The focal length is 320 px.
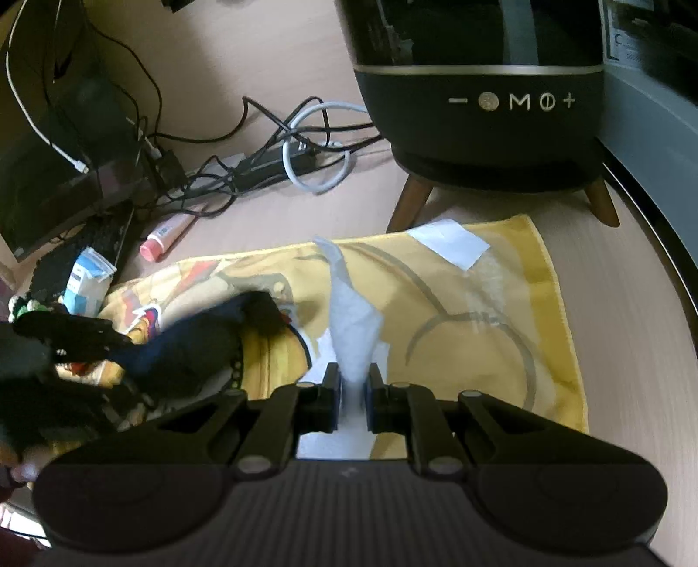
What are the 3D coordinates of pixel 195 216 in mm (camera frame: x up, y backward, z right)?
(114, -419, -222)

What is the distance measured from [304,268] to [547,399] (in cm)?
21.7

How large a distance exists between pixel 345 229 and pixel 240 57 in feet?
0.997

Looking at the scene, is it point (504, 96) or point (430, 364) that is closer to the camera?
point (504, 96)

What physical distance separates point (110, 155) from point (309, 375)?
37.6cm

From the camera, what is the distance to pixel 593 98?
13.5 cm

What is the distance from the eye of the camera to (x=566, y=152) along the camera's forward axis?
0.166m

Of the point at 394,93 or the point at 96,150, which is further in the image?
the point at 96,150

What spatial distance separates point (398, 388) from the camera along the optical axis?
99 millimetres

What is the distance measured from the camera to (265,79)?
1.204ft

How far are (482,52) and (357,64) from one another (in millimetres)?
100

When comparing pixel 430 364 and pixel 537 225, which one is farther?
pixel 537 225

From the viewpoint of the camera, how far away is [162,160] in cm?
44.8

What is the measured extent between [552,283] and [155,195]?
0.574 meters

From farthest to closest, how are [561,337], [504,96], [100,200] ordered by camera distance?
[100,200], [561,337], [504,96]

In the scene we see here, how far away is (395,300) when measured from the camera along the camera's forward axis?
0.764ft

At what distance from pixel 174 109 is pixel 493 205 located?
1.589ft

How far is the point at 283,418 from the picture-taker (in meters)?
0.075

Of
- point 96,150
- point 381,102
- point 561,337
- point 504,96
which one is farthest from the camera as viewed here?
point 96,150

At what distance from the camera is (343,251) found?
280mm

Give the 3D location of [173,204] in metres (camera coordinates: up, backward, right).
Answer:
(0.147, -0.449, -0.282)

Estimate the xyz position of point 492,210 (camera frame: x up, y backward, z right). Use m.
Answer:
(0.075, -0.258, 0.124)

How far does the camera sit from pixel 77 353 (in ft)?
0.578
